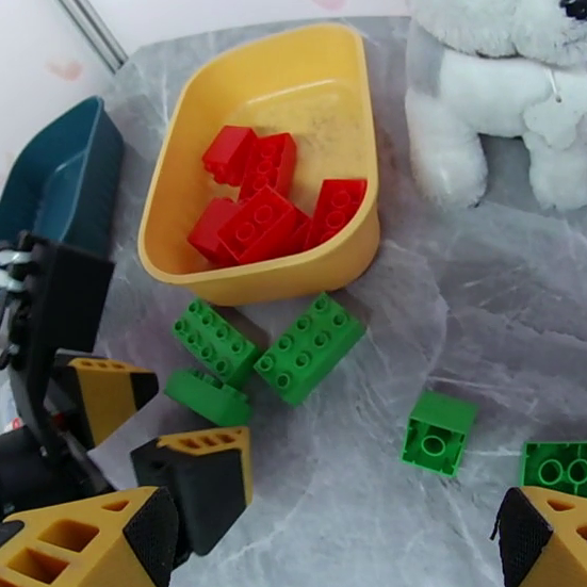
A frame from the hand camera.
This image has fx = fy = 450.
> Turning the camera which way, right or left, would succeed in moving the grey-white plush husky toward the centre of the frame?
right
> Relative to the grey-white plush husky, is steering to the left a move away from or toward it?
away from
